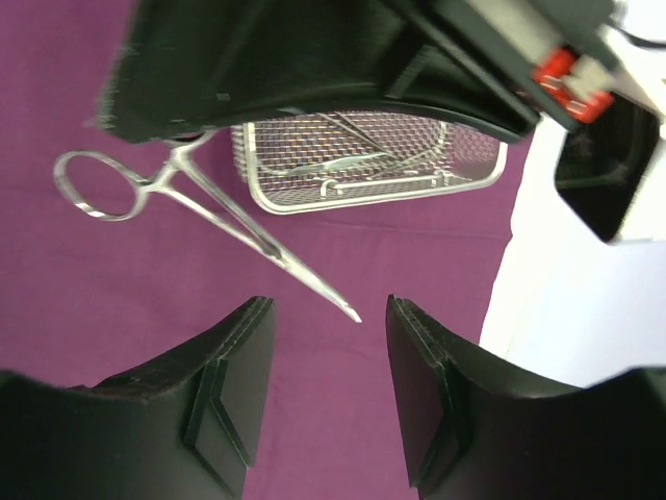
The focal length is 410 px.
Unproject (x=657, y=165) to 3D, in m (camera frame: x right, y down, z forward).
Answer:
(0.090, -0.023, 0.112)

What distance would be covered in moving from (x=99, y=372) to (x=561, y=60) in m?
0.362

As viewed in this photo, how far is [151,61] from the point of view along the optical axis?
4.19 inches

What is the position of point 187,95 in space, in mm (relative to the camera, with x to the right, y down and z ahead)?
(-39, -42, 112)

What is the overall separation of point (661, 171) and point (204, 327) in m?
0.331

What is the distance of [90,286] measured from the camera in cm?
30.4

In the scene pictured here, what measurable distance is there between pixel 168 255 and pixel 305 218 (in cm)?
12.4

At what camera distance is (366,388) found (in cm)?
48.1

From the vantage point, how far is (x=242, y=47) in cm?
10.4

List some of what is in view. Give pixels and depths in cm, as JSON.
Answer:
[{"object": "tray", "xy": [474, 179], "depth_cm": 38.7}, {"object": "forceps", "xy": [208, 203], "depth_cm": 33.1}]

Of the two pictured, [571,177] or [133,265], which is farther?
[133,265]

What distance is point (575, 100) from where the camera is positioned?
0.307ft

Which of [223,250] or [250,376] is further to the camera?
[223,250]

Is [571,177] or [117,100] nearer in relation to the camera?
[117,100]

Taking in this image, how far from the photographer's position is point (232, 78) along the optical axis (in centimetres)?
10.9

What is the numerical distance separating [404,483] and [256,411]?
21.77 inches

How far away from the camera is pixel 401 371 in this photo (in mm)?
121

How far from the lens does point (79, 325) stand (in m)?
0.308
